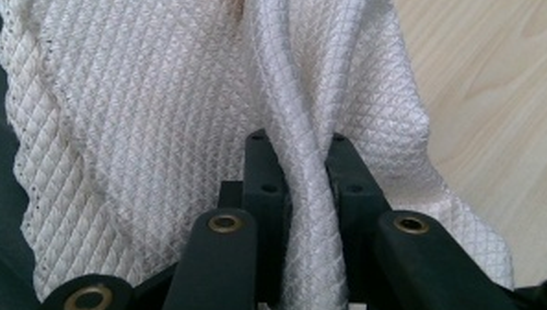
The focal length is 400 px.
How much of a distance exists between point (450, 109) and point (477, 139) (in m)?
0.029

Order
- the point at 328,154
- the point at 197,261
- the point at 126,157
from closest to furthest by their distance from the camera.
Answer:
1. the point at 197,261
2. the point at 328,154
3. the point at 126,157

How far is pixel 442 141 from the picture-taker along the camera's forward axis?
29.0 centimetres

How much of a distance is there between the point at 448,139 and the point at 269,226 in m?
0.246

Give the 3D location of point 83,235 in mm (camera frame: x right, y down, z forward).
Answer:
(-52, 22, 108)

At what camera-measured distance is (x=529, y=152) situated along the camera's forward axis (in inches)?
11.41

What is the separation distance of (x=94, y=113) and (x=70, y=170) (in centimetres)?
1.8

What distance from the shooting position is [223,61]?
142 mm

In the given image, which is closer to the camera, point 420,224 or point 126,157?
point 420,224

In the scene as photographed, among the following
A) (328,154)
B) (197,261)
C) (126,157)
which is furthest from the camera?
(126,157)

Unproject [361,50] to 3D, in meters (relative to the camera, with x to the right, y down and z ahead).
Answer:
(0.028, -0.033, 0.126)

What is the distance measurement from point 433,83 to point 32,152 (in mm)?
283

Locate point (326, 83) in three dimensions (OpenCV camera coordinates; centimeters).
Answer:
(1.3, -1.8, 10.0)

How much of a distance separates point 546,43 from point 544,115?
71 millimetres

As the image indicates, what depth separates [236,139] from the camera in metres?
0.140

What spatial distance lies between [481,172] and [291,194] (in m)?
0.241

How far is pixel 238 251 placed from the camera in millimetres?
66

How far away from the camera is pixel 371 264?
7.8 centimetres

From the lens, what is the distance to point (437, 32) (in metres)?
0.329

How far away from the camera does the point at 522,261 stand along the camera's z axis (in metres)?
0.259

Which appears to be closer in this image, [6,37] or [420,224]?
[420,224]

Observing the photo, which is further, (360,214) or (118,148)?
(118,148)

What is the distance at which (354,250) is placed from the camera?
0.081m
